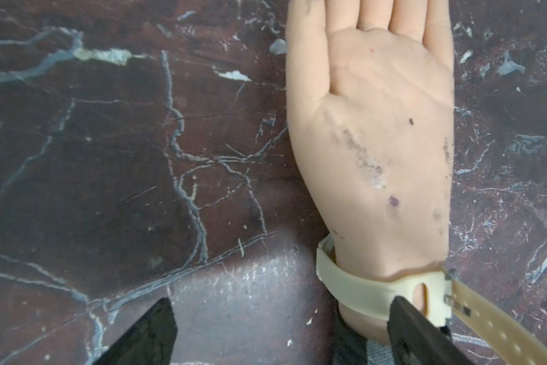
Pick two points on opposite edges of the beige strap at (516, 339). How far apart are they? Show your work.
Physical span ≈ 1.2 cm
Opposite edges: (500, 356), (526, 330)
Span in pixels = √((526 - 500)² + (356 - 330)²) = 37 px
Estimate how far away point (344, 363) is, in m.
0.129
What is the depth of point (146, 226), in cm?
11.6
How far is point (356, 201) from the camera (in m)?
0.094
